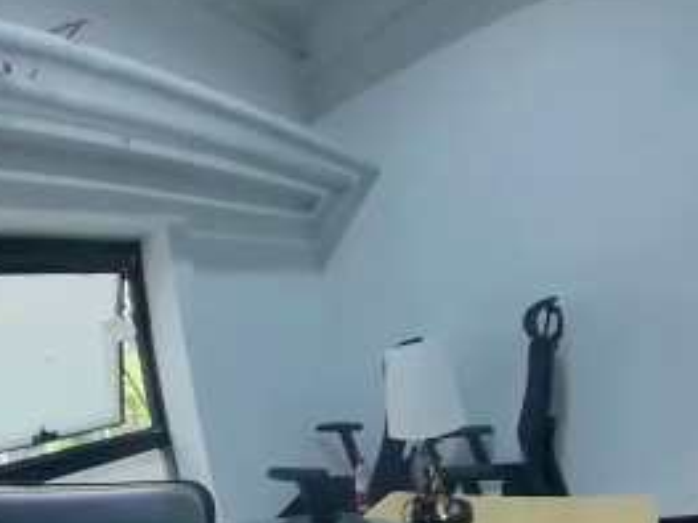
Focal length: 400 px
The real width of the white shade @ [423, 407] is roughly 14.0 cm.
